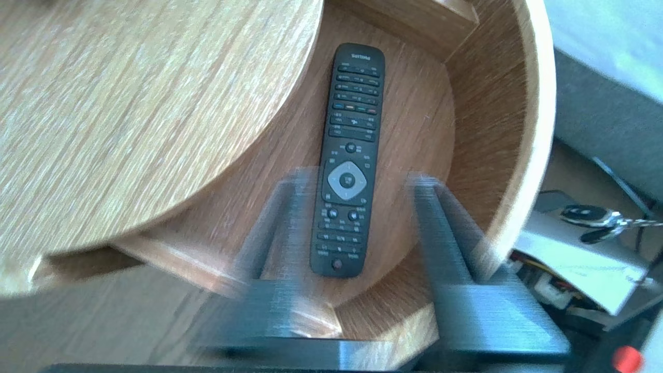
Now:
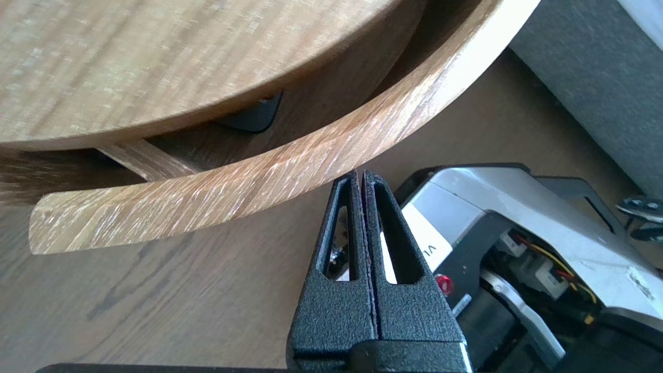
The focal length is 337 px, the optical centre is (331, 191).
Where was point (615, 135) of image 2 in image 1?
[590, 143]
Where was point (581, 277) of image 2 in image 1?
[575, 284]
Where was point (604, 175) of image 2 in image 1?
[601, 179]
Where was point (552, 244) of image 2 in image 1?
[539, 257]
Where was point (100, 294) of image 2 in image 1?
[145, 354]
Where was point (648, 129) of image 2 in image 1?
[615, 134]
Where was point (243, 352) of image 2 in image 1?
out of view
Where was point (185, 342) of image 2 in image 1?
out of view
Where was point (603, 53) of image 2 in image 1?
hidden
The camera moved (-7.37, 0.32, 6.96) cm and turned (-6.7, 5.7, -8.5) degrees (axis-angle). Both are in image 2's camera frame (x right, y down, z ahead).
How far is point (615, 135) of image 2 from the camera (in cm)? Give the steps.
Same point in image 1: (590, 143)
Lens distortion: small
Corrected for the turn = (590, 143) rotated by (6.7, -5.7, 8.5) degrees = (551, 142)
Disparity in x = 551 - 615 = -64 px
Pixels from centre = 551 - 331 = 220 px
Depth = (focal length · move right - pixels from centre · move ahead) / disparity = (337 · (-7.37) - 220 · 6.96) / (-64) = (-2483.69 - 1531.2) / (-64) = -4014.89 / (-64) = 62.7 cm
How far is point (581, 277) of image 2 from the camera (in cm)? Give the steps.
Same point in image 1: (575, 284)
Lens distortion: small
Corrected for the turn = (575, 284) rotated by (6.7, -5.7, 8.5) degrees = (509, 268)
Disparity in x = 509 - 581 = -72 px
Pixels from centre = 509 - 331 = 178 px
Depth = (focal length · move right - pixels from centre · move ahead) / disparity = (337 · (-7.37) - 178 · 6.96) / (-72) = (-2483.69 - 1238.88) / (-72) = -3722.57 / (-72) = 51.7 cm
